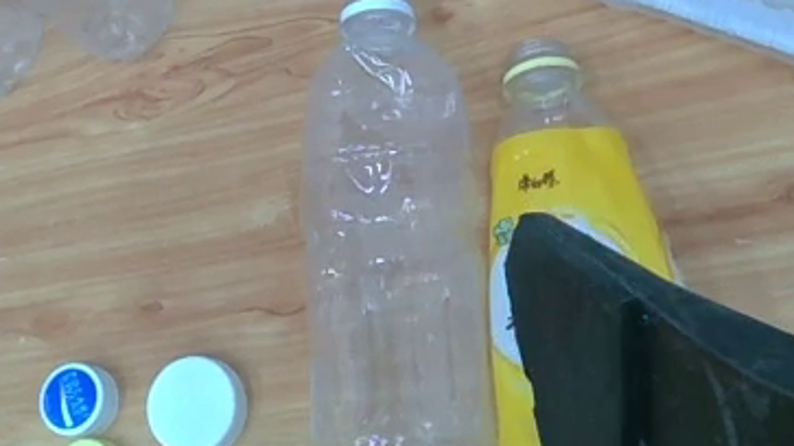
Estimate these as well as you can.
If a box is put right beside the white cap at (x=197, y=405) on its left-hand side in the picture, is it horizontally closer to the yellow bottle at (x=574, y=169) than the white cap at (x=197, y=405) is? Answer: no
Which side of the yellow bottle at (x=574, y=169) is the inner side, facing the white cap at (x=197, y=405), in the image, right or left? Answer: left
Suppose the image is cut down the middle and the two halves trade places. Would the blue cap at (x=79, y=398) then sit in the right-hand half? Answer: yes
If you were moving the blue cap at (x=79, y=398) instead, would you move it right or left, as the camera sees it, to put it dead centre? Answer: right
